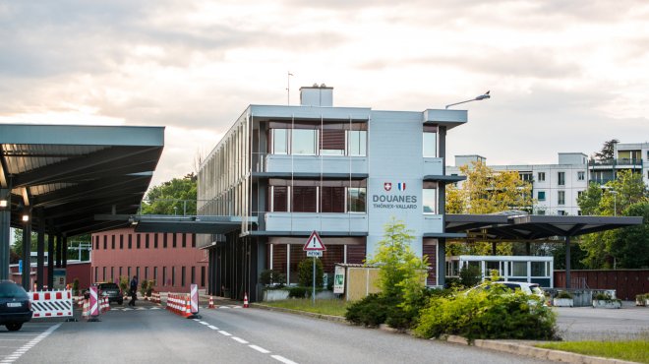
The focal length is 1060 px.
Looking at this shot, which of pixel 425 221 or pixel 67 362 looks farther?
pixel 425 221

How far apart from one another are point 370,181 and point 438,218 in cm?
473

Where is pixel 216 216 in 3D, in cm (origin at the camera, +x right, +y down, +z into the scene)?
(-610, 198, 6009)

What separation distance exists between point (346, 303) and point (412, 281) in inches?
573

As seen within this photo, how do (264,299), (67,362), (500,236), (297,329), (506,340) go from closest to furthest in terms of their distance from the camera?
(67,362)
(506,340)
(297,329)
(264,299)
(500,236)

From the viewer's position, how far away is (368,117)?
5769 centimetres

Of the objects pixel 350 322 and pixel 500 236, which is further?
pixel 500 236

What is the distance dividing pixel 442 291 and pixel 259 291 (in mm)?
33038

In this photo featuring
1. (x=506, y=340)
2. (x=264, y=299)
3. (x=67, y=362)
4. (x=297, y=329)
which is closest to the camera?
(x=67, y=362)

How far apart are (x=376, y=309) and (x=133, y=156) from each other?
13.2 metres

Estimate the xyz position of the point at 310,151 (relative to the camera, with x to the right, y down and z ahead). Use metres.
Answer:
(-0.78, -1.70, 58.12)

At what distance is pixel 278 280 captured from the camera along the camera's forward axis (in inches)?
2231

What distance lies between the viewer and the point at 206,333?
967 inches

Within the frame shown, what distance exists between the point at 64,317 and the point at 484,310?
1914 centimetres

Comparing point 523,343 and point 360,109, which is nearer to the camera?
point 523,343

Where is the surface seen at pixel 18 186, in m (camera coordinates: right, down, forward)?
(-10.58, 0.15, 36.62)

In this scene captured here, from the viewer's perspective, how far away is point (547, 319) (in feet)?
66.1

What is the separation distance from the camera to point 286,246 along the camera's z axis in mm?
58688

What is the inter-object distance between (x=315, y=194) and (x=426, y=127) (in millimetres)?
7361

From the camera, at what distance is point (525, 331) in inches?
784

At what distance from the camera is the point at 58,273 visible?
64375 mm

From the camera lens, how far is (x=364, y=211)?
192ft

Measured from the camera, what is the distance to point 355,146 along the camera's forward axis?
5850cm
